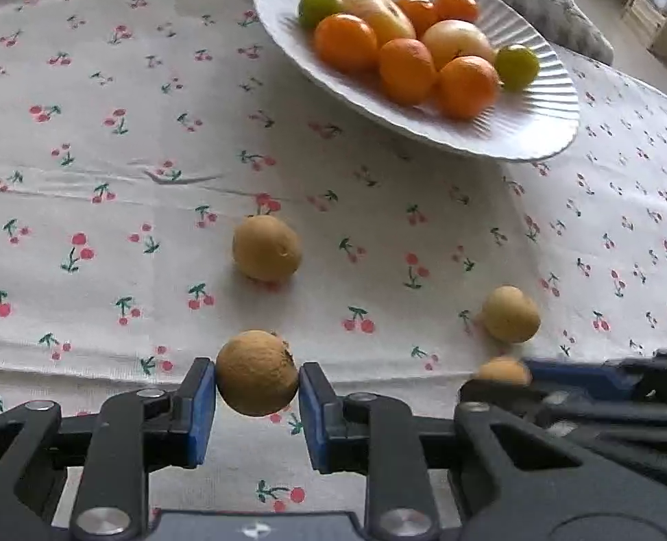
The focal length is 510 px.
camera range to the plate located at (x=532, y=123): 283 mm
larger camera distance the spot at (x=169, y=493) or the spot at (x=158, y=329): The spot at (x=158, y=329)
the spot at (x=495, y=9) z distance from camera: 336 mm
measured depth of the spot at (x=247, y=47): 294 mm
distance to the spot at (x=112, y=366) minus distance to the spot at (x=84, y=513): 120 mm
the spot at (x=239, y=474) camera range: 174 mm
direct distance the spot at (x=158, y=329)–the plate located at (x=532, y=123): 238 mm
